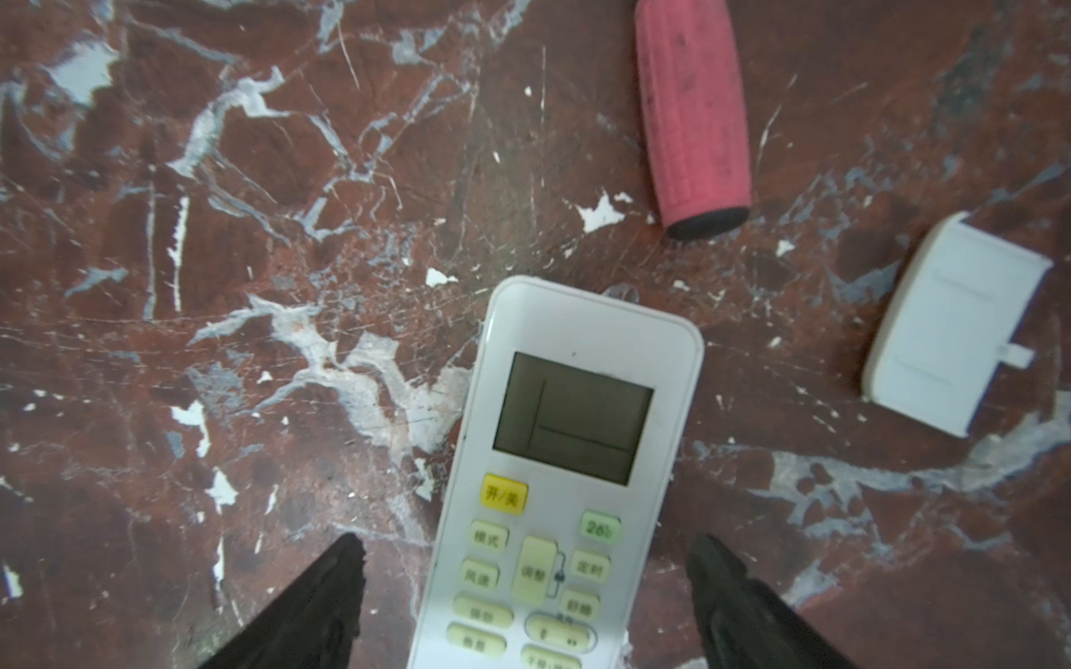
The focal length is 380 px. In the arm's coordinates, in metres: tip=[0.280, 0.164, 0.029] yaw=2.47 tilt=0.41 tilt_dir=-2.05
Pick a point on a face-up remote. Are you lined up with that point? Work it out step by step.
Face-up remote: at (568, 463)
Where the gripper would land: (518, 543)
Error right in the image: about 0.012 m
Error up in the image: about 0.020 m
Image right, in the arm's axes = (cos(yaw), sin(yaw)) = (cos(2.47), sin(2.47)) = (-0.783, 0.622)
Image up, in the arm's axes = (-sin(yaw), cos(yaw)) = (-0.622, -0.783)
Move = error right * image right + error up * image up = 0.012 * (-0.783, 0.622) + 0.020 * (-0.622, -0.783) = (-0.022, -0.008) m
New position = tip + move = (0.280, 0.164) + (-0.022, -0.008) = (0.258, 0.156) m
Length of the move = sqrt((-0.022)^2 + (-0.008)^2) = 0.023 m
Lined up (within 0.02 m)? 0.023 >= 0.02, so no
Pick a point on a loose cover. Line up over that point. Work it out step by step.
Loose cover: at (950, 336)
Where the gripper would land: (518, 543)
Error right in the image: about 0.115 m
Error up in the image: about 0.050 m
Image right, in the arm's axes = (cos(yaw), sin(yaw)) = (cos(2.47), sin(2.47)) = (-0.783, 0.622)
Image up, in the arm's axes = (-sin(yaw), cos(yaw)) = (-0.622, -0.783)
Move = error right * image right + error up * image up = 0.115 * (-0.783, 0.622) + 0.050 * (-0.622, -0.783) = (-0.121, 0.032) m
New position = tip + move = (0.280, 0.164) + (-0.121, 0.032) = (0.159, 0.196) m
Length of the move = sqrt((-0.121)^2 + 0.032^2) = 0.125 m
Lined up before the move (within 0.02 m)? 0.125 >= 0.02, so no
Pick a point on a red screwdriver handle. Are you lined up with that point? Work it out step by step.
Red screwdriver handle: at (692, 116)
Where the gripper would land: (518, 543)
Error right in the image: about 0.040 m
Error up in the image: about 0.098 m
Image right, in the arm's axes = (cos(yaw), sin(yaw)) = (cos(2.47), sin(2.47)) = (-0.783, 0.622)
Image up, in the arm's axes = (-sin(yaw), cos(yaw)) = (-0.622, -0.783)
Move = error right * image right + error up * image up = 0.040 * (-0.783, 0.622) + 0.098 * (-0.622, -0.783) = (-0.092, -0.052) m
New position = tip + move = (0.280, 0.164) + (-0.092, -0.052) = (0.188, 0.112) m
Length of the move = sqrt((-0.092)^2 + (-0.052)^2) = 0.106 m
Lined up (within 0.02 m)? 0.106 >= 0.02, so no
